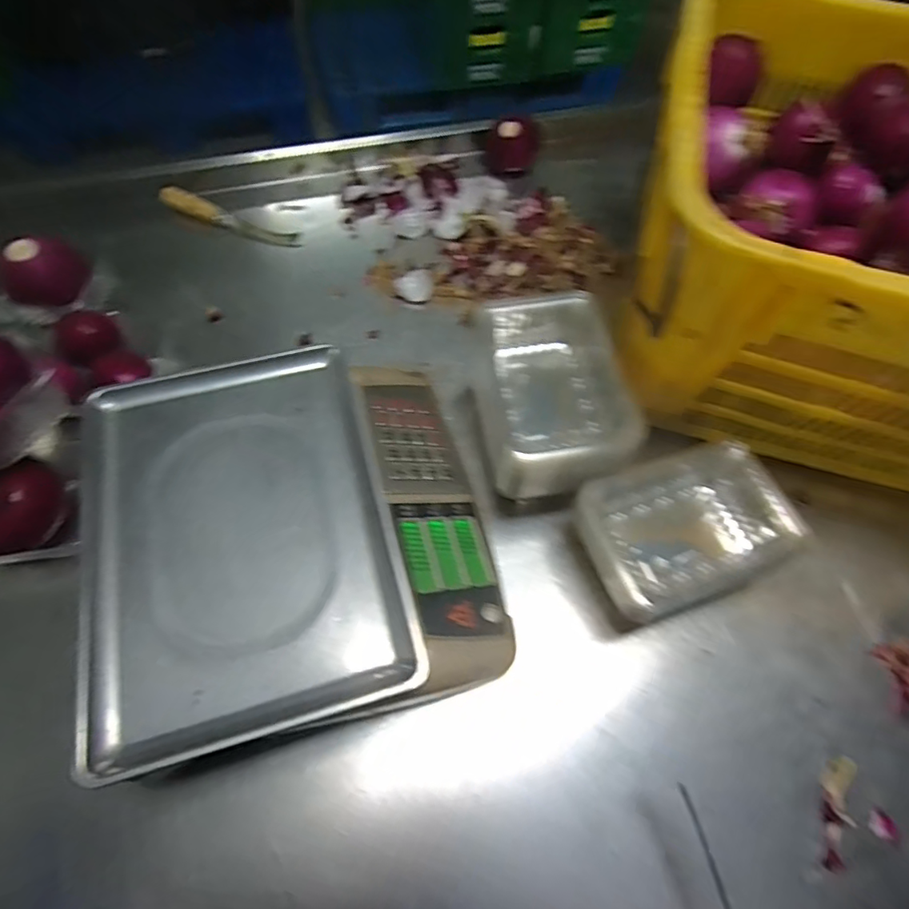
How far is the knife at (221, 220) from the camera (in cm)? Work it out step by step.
Opposite edges: (158, 193), (299, 245)
True size across the line of sight ≈ 21.1 cm
Apparent size = √((299 - 158)² + (245 - 193)²) = 150 px
Focal length ≈ 540 px
Distance = focal length · true size / apparent size = 540 · 21.1 / 150 = 76.0 cm
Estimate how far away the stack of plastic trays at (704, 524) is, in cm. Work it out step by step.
Opposite edges: (592, 566), (780, 487)
True size across the line of sight ≈ 19.9 cm
Apparent size = √((780 - 592)² + (566 - 487)²) = 204 px
Distance = focal length · true size / apparent size = 540 · 19.9 / 204 = 52.7 cm
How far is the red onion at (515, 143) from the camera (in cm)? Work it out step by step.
Opposite edges: (511, 116), (511, 178)
True size across the line of sight ≈ 9.6 cm
Apparent size = 178 - 116 = 62 px
Distance = focal length · true size / apparent size = 540 · 9.6 / 62 = 83.6 cm
